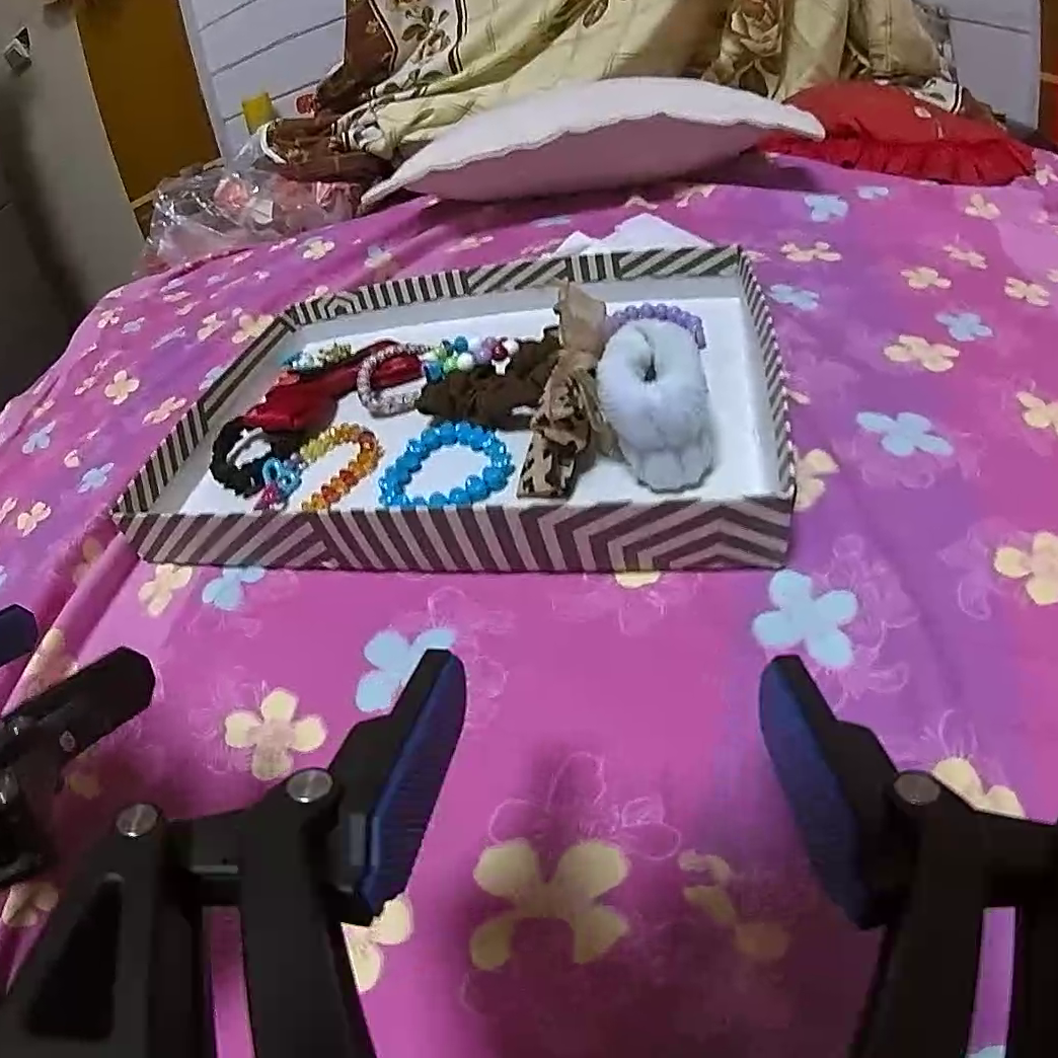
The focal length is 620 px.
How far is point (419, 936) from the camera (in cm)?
13.9
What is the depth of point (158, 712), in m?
0.20
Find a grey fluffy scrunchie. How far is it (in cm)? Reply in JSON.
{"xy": [661, 400], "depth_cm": 22.5}
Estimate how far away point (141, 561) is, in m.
0.28
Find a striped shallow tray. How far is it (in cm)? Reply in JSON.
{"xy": [463, 542], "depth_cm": 22.4}
